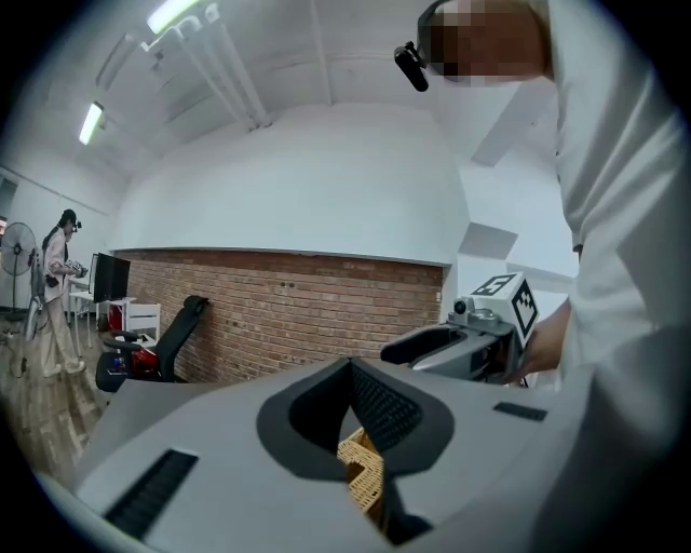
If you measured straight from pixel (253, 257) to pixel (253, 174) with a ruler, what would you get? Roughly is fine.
around 75 centimetres
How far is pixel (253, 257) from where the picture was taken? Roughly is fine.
around 125 centimetres
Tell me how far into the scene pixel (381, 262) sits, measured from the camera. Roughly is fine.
around 116 centimetres
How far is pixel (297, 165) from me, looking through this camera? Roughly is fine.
around 116 centimetres
